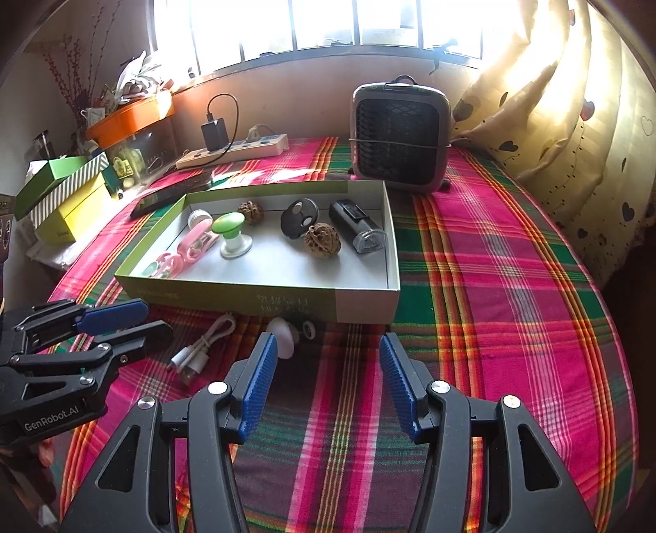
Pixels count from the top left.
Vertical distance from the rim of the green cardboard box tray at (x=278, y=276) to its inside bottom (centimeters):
3.5 cm
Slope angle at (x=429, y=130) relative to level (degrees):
83 deg
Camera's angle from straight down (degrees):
46 deg
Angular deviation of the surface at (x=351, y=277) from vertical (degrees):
89 deg
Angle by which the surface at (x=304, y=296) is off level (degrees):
88 deg
